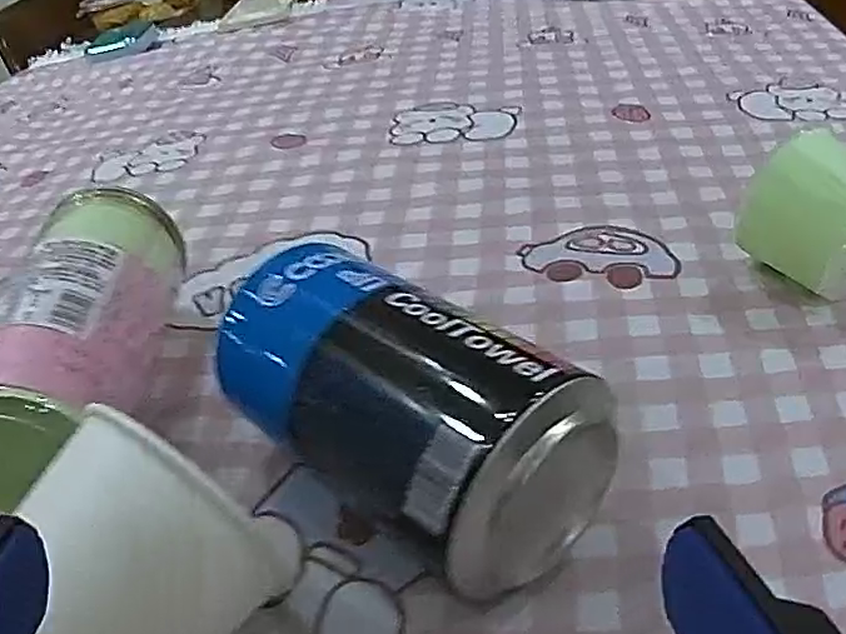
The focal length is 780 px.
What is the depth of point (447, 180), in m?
0.400
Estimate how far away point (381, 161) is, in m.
0.434
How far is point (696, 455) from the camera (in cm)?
22.6
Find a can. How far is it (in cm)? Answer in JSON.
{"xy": [442, 422], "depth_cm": 17.6}
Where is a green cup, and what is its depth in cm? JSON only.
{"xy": [817, 219], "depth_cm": 24.4}
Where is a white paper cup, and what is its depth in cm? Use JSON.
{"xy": [157, 568], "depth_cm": 16.7}
